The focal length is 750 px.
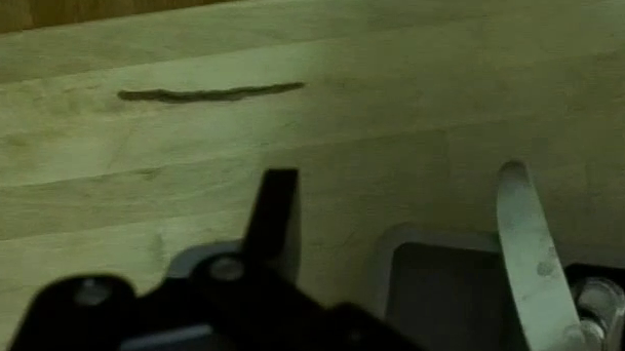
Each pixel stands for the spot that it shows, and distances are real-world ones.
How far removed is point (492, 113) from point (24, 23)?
3.569ft

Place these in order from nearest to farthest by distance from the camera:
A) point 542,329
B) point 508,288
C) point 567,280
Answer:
1. point 542,329
2. point 567,280
3. point 508,288

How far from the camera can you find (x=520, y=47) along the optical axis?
0.32 metres

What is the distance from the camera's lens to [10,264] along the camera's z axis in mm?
356

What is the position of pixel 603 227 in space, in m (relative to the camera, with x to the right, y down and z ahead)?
(0.131, 0.023, 0.333)

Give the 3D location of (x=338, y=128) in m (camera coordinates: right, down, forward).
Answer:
(0.012, -0.021, 0.335)

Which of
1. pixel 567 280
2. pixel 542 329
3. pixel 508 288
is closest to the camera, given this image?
pixel 542 329

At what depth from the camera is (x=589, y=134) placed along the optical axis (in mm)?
328

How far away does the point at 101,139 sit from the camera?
1.128 feet

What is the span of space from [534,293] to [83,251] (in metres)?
0.20

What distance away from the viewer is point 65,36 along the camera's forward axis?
337mm

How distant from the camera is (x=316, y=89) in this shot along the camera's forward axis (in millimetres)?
333

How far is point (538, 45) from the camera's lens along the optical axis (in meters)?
0.32

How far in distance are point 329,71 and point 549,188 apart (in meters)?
0.11

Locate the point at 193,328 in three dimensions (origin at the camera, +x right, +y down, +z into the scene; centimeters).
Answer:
(-1.7, 2.3, 11.5)

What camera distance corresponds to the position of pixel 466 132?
331 millimetres

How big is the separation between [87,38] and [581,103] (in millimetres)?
221

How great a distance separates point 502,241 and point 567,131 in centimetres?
7.4

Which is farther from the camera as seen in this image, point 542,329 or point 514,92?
point 514,92

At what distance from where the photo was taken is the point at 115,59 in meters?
0.34

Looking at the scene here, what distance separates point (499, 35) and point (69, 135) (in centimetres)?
19.7

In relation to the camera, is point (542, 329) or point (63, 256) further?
point (63, 256)

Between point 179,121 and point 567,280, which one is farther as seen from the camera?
point 179,121
